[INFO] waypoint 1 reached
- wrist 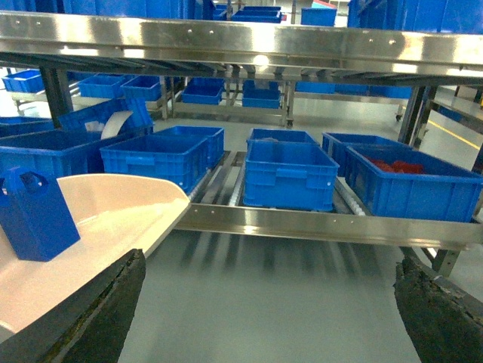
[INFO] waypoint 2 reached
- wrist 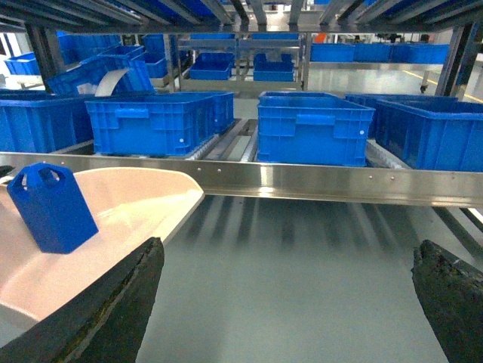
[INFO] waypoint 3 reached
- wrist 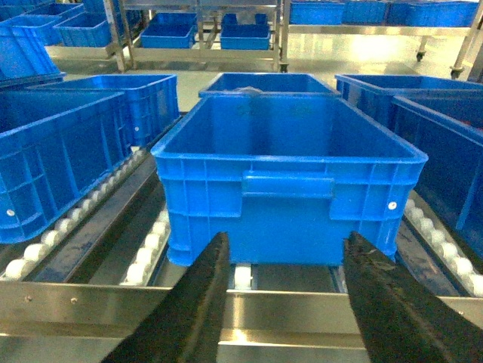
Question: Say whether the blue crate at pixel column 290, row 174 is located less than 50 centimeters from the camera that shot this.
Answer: Yes.

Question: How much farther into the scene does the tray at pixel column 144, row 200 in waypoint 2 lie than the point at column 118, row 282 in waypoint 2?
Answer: Just about 32.7 centimeters.

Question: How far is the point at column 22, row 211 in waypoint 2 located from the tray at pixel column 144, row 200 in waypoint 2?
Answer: About 13.6 centimeters.

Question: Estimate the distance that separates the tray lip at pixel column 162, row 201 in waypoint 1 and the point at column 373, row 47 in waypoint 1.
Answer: It comes to 64.9 centimeters.

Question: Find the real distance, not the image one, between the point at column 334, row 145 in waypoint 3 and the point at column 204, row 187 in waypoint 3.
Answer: About 44.3 centimeters, straight-line.

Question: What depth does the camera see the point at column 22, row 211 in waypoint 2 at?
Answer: 30.1 centimeters.

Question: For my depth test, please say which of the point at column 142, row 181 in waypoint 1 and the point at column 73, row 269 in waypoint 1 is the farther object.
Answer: The point at column 142, row 181 in waypoint 1 is more distant.

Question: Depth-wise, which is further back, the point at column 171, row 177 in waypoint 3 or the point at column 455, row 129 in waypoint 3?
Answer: Farther: the point at column 455, row 129 in waypoint 3

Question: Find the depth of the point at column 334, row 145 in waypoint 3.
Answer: That's 70.5 centimeters.

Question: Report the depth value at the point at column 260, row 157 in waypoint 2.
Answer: About 88.2 centimeters from the camera.

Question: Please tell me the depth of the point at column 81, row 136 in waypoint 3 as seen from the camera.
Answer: Around 58.7 centimeters.

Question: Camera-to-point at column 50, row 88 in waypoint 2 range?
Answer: Looks like 142.7 centimeters.

